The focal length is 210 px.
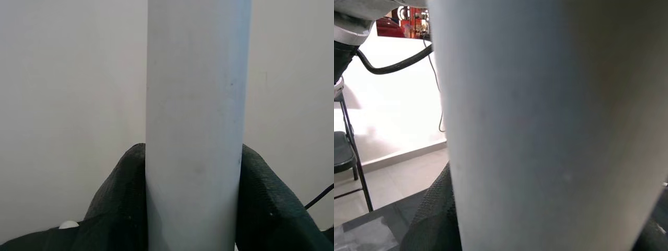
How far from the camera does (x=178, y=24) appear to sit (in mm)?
59

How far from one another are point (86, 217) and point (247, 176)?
51mm

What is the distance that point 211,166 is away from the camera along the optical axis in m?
0.063

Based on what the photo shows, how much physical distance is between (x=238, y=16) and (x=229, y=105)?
0.026 meters

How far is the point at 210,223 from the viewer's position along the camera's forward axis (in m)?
0.066

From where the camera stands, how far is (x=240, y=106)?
66 mm

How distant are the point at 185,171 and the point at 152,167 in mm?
12

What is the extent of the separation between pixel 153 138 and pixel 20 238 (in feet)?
0.147

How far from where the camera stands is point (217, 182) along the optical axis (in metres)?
0.064

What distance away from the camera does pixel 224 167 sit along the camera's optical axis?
0.064 m

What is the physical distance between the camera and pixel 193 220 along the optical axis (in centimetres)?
6.6

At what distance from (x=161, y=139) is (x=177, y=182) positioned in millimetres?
14

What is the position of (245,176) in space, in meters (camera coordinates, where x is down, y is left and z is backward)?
(0.015, -0.025, -0.069)

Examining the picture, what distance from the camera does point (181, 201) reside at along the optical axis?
0.214ft

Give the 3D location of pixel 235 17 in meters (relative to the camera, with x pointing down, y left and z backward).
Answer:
(-0.033, -0.020, -0.060)

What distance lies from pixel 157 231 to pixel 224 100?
0.156ft

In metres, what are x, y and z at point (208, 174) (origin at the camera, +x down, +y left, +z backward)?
(0.013, -0.012, -0.063)

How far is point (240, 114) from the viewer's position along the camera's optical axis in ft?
0.216
